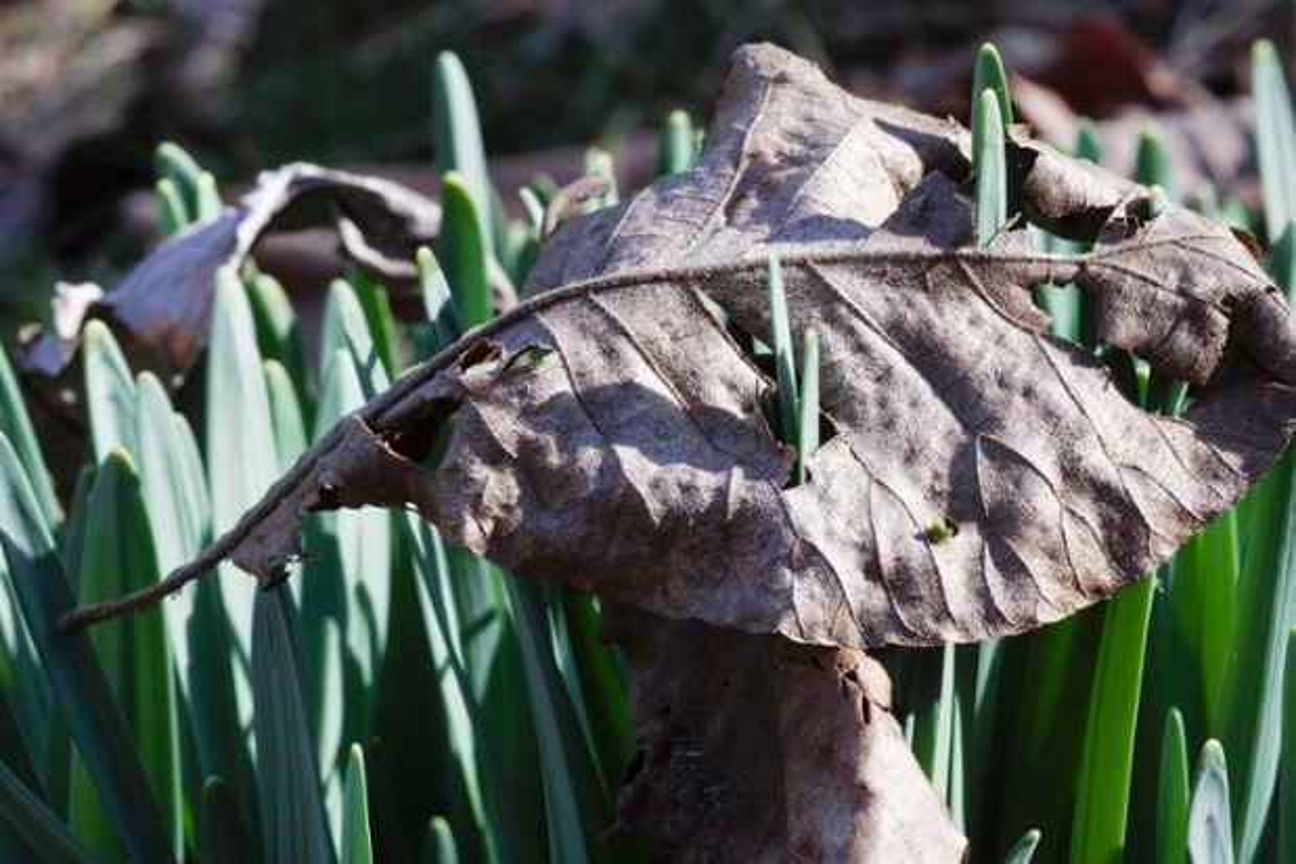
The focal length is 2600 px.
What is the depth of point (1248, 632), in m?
0.295
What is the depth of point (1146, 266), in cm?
29.6
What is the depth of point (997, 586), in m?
0.279
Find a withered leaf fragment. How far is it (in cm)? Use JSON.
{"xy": [229, 239], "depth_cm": 38.6}
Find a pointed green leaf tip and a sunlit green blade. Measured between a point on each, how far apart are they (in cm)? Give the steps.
Pointed green leaf tip: at (989, 82), depth ~ 30.0 cm
Sunlit green blade: at (342, 588), depth ~ 32.1 cm
Offset across the image ~ 9.8 cm
Depth offset = 32.1 - 30.0 = 2.1 cm
Straight-line distance = sqrt(offset across the image**2 + depth offset**2) = sqrt(9.8**2 + 2.1**2) = 10.0 cm
